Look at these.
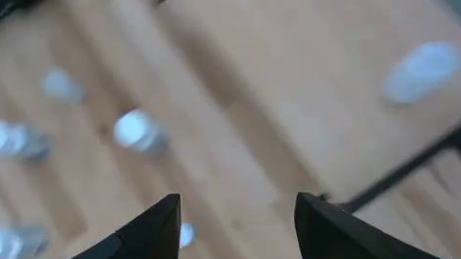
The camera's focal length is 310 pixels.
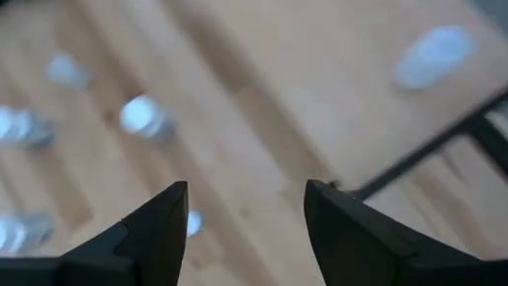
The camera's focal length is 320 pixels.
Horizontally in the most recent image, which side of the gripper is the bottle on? Left
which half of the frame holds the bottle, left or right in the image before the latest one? Left
